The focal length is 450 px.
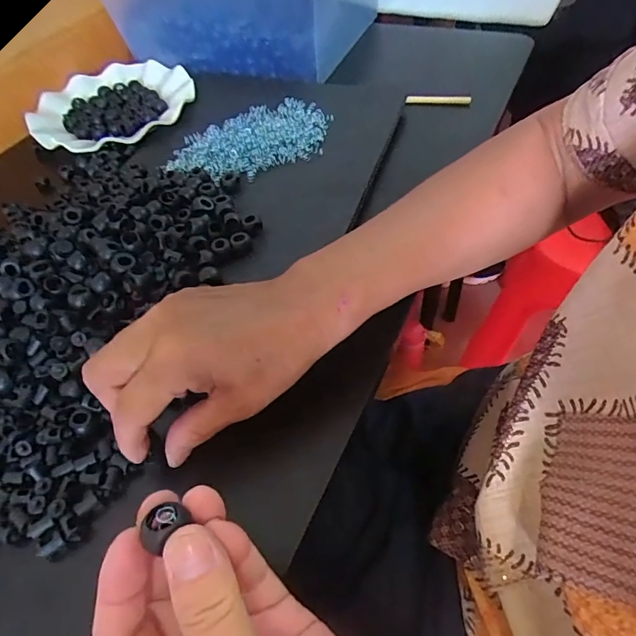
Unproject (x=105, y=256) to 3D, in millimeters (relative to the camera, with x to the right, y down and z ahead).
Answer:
(-155, -45, 327)

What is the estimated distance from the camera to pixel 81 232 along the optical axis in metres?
0.35

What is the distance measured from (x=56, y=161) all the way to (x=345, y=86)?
32.6cm

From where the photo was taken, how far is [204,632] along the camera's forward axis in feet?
0.47

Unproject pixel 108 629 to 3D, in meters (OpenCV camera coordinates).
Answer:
(-0.073, 0.110, 0.157)

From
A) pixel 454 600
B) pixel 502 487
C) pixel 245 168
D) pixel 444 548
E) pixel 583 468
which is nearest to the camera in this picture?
pixel 583 468

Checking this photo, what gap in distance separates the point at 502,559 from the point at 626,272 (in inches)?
6.62

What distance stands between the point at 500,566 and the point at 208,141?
1.377 ft

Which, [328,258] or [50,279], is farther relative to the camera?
[50,279]

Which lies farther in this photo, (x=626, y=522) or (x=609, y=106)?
(x=609, y=106)

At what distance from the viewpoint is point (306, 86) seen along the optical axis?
50.3 cm

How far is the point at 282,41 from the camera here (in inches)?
19.37

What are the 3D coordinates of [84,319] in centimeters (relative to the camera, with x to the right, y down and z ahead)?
(-16.4, 0.1, 31.5)

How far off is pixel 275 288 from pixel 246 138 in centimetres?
24.9

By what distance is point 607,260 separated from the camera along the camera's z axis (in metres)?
0.24

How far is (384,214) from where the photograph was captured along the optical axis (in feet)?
0.94

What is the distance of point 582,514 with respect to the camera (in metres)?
0.22

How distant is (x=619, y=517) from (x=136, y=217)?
1.194 feet

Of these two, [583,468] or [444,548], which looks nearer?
[583,468]

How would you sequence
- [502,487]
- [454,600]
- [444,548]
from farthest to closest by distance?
[454,600] → [444,548] → [502,487]

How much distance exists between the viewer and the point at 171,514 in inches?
6.38

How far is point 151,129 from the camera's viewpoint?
0.47 metres

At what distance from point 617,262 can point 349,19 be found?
0.53 metres
